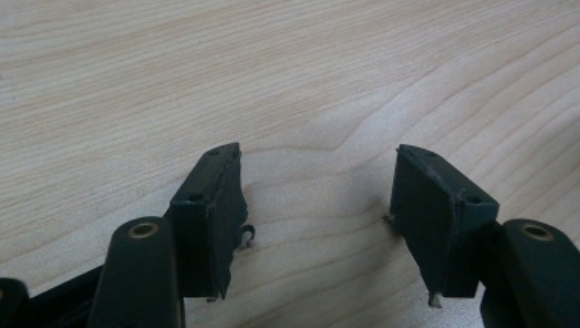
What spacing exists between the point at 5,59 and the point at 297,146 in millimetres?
128

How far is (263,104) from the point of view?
0.127 meters

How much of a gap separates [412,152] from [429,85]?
5.6 cm

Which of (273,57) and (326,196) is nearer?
(326,196)

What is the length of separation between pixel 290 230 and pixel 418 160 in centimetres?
4.5

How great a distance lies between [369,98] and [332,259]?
6.3 centimetres

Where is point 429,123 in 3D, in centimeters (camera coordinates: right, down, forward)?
(5.2, -1.5, 12.3)

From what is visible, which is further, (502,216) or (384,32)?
(384,32)

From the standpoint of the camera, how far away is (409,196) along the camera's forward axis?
0.280 ft

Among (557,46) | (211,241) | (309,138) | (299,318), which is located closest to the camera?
(211,241)

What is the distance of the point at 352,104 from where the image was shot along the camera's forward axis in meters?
0.127

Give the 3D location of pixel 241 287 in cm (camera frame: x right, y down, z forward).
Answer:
(-1.4, 3.6, 9.8)

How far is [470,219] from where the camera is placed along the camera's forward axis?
67 mm

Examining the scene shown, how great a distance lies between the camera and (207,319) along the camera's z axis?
9.4 cm

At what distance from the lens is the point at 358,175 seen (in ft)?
0.372

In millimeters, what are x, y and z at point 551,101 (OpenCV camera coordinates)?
(102, -24, 129)

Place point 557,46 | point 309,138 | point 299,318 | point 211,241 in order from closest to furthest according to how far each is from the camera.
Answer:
point 211,241 < point 299,318 < point 309,138 < point 557,46

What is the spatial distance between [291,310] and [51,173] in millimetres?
93

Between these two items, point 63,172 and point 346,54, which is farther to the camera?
point 346,54

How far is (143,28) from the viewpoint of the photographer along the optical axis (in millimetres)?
144

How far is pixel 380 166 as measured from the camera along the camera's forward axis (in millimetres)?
114

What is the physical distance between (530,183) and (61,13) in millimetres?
203

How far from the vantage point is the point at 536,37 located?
14.4 cm
